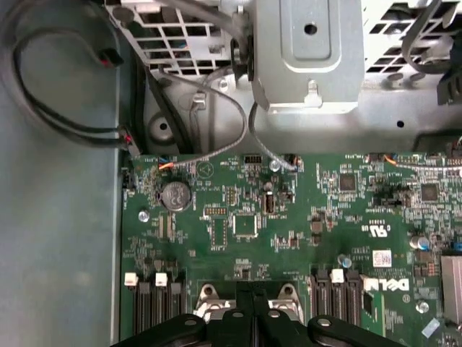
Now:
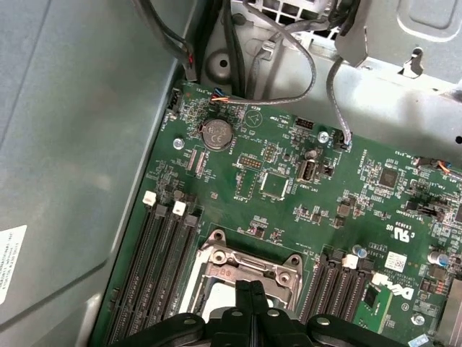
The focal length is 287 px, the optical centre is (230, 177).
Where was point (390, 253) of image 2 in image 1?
[374, 252]
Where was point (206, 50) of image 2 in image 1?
[144, 119]
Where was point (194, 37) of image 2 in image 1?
[130, 113]
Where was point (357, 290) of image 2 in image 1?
[356, 299]
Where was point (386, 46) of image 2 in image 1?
[283, 89]
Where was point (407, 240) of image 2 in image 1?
[385, 234]
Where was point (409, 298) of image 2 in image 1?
[407, 288]
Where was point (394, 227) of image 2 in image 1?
[369, 226]
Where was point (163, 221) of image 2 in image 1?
[152, 295]
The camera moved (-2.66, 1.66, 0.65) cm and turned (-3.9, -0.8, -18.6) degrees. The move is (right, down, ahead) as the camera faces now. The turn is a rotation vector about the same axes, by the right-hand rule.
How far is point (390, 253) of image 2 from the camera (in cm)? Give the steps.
Same point in image 1: (374, 252)
Lens distortion: small
Without the rotation = (374, 252) rotated by (3.9, 0.8, 18.6) degrees = (348, 274)
Disparity in x = 348 - 390 = -42 px
Pixels from centre = 348 - 230 = 118 px
Depth = (focal length * move right - pixels from centre * move ahead) / disparity = (287 * (-2.66) - 118 * 0.65) / (-42) = (-763.42 - 76.7) / (-42) = -840.12 / (-42) = 20.0 cm
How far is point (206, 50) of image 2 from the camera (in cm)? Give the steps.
Same point in image 1: (144, 119)
Lens distortion: small
Without the rotation = (144, 119) rotated by (3.9, 0.8, 18.6) degrees = (173, 75)
Disparity in x = 173 - 206 = -33 px
Pixels from centre = 173 - 230 = -57 px
Depth = (focal length * move right - pixels from centre * move ahead) / disparity = (287 * (-2.66) - (-57) * 0.65) / (-33) = (-763.42 - (-37.05)) / (-33) = -726.37 / (-33) = 22.0 cm
